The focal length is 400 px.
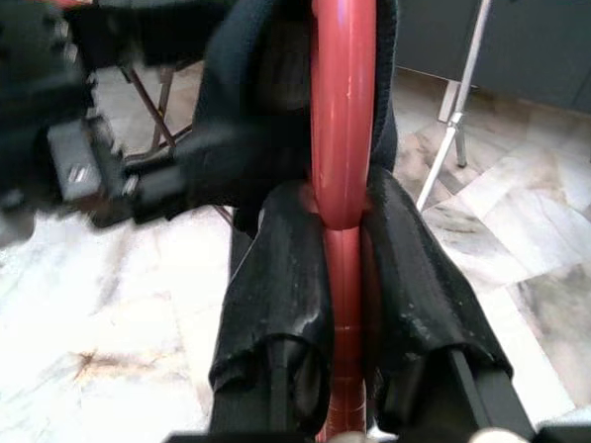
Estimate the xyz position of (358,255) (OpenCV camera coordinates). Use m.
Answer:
(0.012, 0.006, 0.074)

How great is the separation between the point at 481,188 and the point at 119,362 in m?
1.147

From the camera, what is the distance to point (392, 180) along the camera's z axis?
0.084 metres

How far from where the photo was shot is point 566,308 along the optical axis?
968mm

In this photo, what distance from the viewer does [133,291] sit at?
1049 millimetres

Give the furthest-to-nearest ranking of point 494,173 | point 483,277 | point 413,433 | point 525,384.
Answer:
point 494,173, point 483,277, point 525,384, point 413,433

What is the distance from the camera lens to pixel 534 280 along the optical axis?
3.364ft

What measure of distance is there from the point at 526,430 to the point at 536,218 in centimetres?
130.2

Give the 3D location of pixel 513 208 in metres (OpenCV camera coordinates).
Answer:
(0.668, -0.041, 1.205)

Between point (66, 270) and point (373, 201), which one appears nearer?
point (373, 201)

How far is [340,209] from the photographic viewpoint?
2.87 inches

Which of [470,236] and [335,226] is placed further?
[470,236]

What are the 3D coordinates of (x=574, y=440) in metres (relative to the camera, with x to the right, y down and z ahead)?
(0.042, 0.033, 0.059)

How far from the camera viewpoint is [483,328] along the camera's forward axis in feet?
0.225

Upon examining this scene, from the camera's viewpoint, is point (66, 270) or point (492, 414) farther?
point (66, 270)

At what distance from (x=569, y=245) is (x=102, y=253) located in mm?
1317

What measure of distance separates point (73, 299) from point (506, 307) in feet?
3.605

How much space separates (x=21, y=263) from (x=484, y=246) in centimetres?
129.8

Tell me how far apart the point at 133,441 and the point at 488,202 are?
113.5 cm

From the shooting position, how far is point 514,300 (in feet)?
3.241

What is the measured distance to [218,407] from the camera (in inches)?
2.66

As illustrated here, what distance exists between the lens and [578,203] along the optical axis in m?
1.210

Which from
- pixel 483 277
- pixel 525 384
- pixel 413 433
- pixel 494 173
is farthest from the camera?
pixel 494 173
